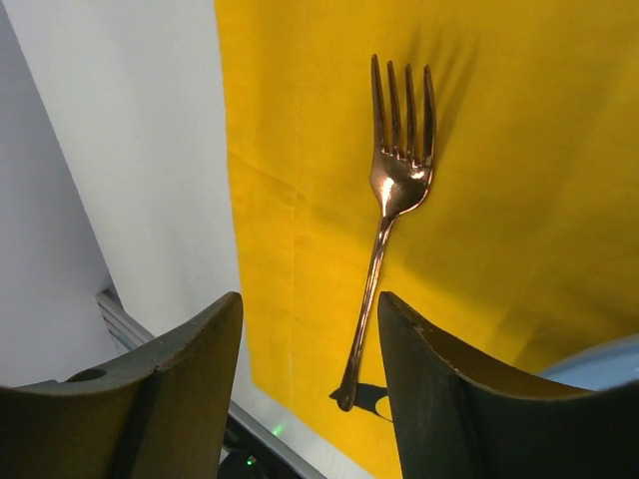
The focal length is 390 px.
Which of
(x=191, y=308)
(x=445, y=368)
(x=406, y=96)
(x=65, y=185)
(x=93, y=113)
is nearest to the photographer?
(x=445, y=368)

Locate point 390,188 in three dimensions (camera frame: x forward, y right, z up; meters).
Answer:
(0.145, 0.026, 0.020)

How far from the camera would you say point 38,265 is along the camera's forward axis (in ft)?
1.467

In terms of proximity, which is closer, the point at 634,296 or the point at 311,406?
the point at 634,296

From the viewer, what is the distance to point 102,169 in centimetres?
30.6

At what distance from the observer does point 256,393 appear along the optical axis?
1.102ft

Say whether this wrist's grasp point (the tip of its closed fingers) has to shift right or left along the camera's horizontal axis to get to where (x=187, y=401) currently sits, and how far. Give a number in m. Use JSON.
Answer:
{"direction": "left", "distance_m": 0.025}

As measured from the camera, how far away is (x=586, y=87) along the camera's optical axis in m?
0.095

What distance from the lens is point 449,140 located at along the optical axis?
0.402ft

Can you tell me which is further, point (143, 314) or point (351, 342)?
point (143, 314)

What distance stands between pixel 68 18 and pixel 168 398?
25.7 centimetres

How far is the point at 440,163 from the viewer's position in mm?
128

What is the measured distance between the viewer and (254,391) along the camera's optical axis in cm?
33.5

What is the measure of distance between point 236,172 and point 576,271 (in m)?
0.152

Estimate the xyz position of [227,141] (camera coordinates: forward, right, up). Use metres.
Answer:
(0.192, -0.045, 0.050)

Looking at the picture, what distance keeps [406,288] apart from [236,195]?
0.335 ft

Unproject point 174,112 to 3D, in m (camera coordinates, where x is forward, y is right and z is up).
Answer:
(0.208, -0.078, 0.070)

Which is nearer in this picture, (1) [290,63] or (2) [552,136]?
(2) [552,136]

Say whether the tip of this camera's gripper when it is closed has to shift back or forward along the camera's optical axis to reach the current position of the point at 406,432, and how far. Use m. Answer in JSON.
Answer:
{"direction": "back", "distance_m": 0.046}

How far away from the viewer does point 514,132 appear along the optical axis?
110 mm

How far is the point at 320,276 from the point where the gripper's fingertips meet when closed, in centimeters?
4.8

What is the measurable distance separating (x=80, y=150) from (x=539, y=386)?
357mm

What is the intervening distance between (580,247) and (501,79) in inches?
2.13

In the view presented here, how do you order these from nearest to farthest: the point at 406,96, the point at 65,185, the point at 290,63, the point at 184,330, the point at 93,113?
the point at 184,330
the point at 406,96
the point at 290,63
the point at 93,113
the point at 65,185

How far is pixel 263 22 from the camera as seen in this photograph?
5.68 inches

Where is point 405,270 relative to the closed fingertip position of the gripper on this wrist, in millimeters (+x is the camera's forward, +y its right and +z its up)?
(11, 39, 9)

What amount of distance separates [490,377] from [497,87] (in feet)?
0.257
